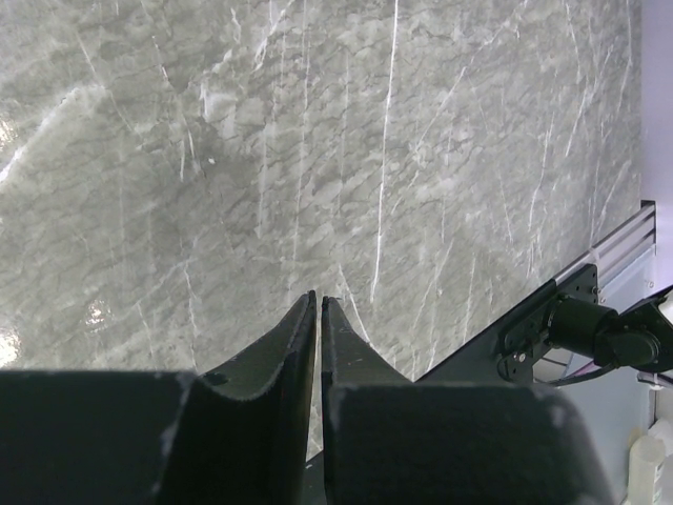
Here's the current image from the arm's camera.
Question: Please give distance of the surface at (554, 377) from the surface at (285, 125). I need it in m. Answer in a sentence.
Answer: The vector from the surface at (554, 377) to the surface at (285, 125) has a length of 0.473 m.

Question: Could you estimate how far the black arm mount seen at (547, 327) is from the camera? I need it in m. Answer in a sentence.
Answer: The black arm mount seen at (547, 327) appears at a camera distance of 0.489 m.

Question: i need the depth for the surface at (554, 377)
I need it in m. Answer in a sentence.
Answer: The depth of the surface at (554, 377) is 0.530 m.

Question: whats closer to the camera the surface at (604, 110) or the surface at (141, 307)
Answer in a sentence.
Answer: Measured from the camera, the closer of the surface at (604, 110) and the surface at (141, 307) is the surface at (141, 307).

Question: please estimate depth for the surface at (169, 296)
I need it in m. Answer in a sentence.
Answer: The range from the camera to the surface at (169, 296) is 0.262 m.

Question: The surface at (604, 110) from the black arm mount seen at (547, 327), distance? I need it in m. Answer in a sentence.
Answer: The distance separating the surface at (604, 110) and the black arm mount seen at (547, 327) is roughly 0.280 m.

